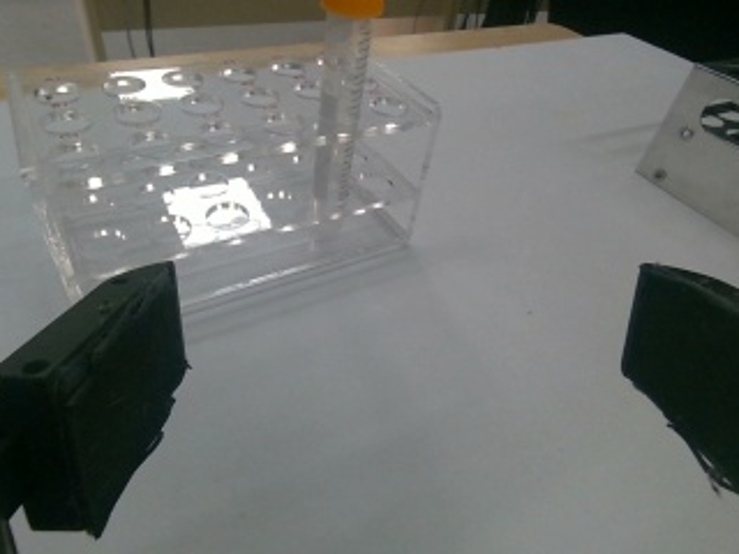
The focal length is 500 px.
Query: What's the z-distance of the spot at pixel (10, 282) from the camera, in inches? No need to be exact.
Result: 8 in.
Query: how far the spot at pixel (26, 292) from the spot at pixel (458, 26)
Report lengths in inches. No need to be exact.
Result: 73 in.
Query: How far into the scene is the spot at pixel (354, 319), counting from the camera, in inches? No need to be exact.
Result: 9 in.
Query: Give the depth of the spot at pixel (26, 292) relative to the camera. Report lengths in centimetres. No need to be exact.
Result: 20 cm.
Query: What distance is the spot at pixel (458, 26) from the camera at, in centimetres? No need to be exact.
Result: 177 cm.
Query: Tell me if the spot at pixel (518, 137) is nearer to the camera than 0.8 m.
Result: Yep.
